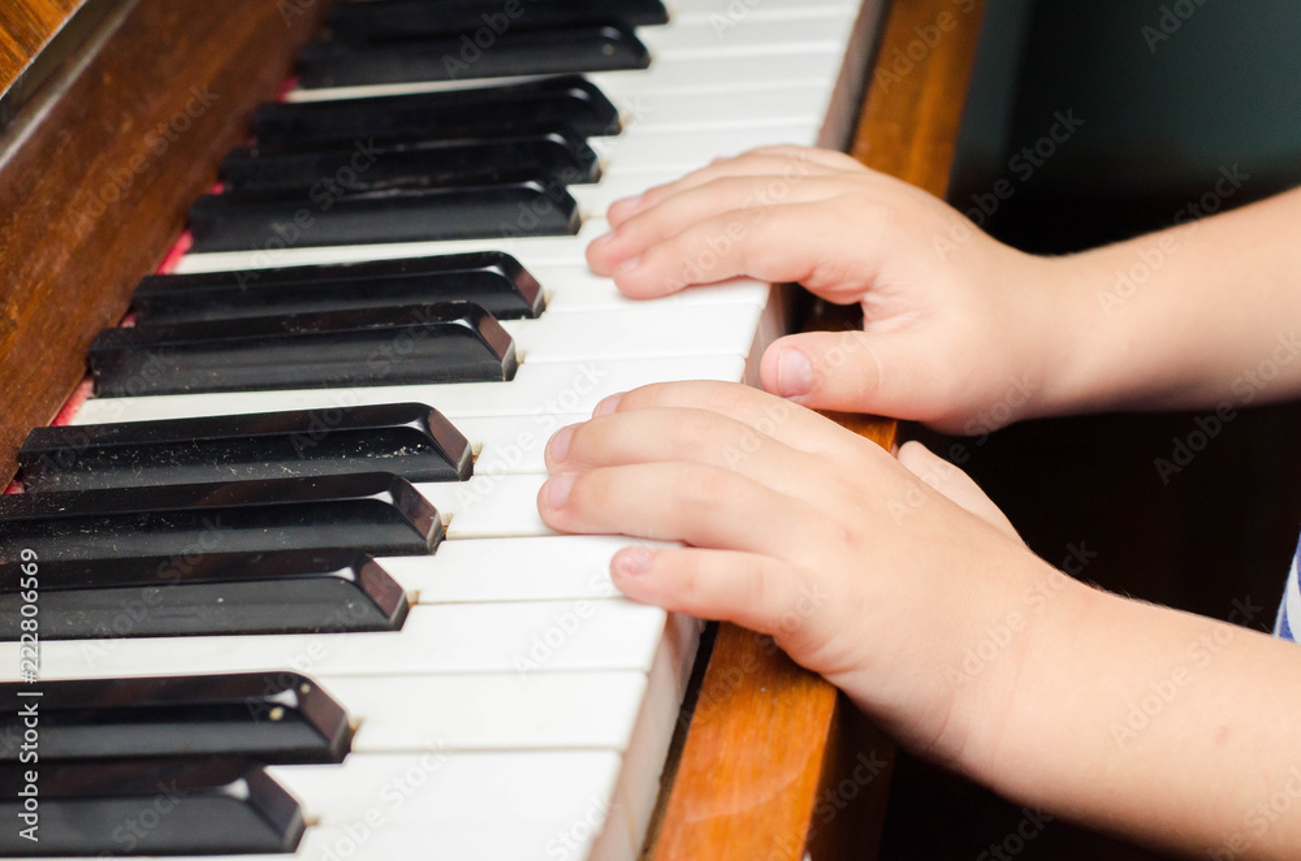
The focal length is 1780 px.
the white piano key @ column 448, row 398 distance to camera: 0.380 m
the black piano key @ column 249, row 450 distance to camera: 0.364 m
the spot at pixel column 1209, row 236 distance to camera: 0.436 m
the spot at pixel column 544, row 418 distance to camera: 0.369 m
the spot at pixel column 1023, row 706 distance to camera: 0.339 m
